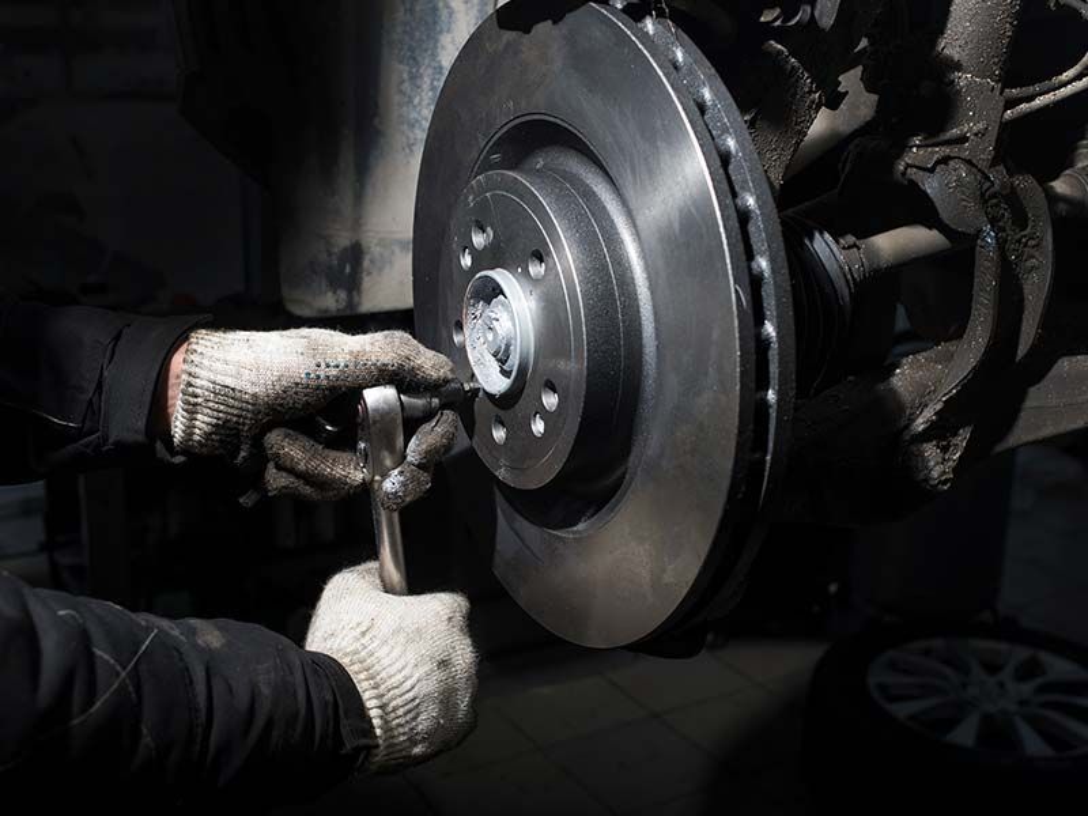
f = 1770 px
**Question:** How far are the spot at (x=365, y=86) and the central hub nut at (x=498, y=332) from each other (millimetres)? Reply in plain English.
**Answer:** About 332mm apart.

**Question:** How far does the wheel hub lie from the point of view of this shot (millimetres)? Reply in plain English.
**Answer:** About 902mm.

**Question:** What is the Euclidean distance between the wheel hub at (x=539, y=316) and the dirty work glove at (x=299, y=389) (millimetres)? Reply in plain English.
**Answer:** I get 133mm.

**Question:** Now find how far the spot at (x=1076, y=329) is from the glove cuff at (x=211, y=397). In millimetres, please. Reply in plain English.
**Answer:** I get 513mm.

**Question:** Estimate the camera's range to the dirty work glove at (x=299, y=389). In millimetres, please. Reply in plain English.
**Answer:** That's 925mm.

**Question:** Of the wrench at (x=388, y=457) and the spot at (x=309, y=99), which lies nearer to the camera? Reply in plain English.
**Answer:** It looks like the wrench at (x=388, y=457) is nearer.

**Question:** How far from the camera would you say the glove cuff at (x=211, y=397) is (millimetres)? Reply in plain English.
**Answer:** Around 932mm.

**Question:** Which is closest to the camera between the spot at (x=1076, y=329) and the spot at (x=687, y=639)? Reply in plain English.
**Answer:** The nearer one is the spot at (x=687, y=639).

